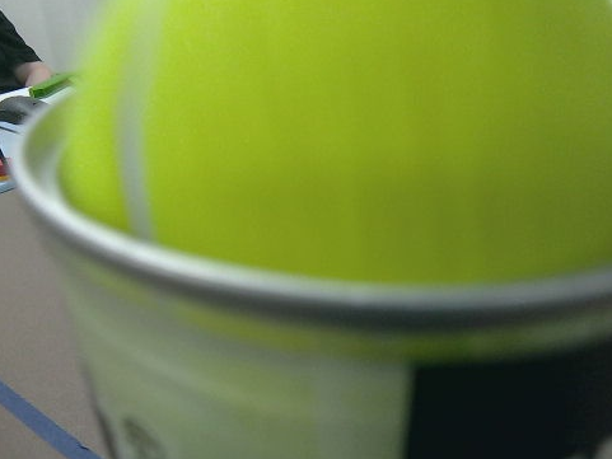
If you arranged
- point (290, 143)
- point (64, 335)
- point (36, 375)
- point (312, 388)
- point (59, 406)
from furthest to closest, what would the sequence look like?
point (64, 335) > point (36, 375) > point (59, 406) > point (290, 143) > point (312, 388)

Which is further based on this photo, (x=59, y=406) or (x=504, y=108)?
(x=59, y=406)

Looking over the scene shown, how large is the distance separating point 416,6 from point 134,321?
3.42 inches

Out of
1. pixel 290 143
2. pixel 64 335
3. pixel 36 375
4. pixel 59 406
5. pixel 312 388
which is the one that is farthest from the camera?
pixel 64 335

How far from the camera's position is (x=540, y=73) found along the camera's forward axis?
5.47 inches

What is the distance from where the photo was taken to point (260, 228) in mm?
128

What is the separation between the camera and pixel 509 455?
0.117 m

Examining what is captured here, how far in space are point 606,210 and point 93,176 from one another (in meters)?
0.124

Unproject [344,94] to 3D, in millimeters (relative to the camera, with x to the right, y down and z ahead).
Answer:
(8, -28, 126)

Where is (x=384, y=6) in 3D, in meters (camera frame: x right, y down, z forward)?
(0.016, -0.046, 0.126)

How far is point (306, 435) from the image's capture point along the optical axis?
3.92 inches

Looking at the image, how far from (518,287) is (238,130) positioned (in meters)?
0.065

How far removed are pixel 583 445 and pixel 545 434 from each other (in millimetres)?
22

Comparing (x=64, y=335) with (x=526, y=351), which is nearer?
(x=526, y=351)

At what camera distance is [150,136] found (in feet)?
0.442

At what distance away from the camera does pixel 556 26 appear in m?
0.143

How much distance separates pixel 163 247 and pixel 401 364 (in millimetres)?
63

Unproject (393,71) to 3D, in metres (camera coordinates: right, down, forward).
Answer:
(0.018, -0.033, 0.127)

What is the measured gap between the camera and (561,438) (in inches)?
5.03

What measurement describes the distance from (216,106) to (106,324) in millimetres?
52

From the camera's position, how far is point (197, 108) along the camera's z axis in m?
0.130

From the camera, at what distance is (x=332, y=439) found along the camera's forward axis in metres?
0.099
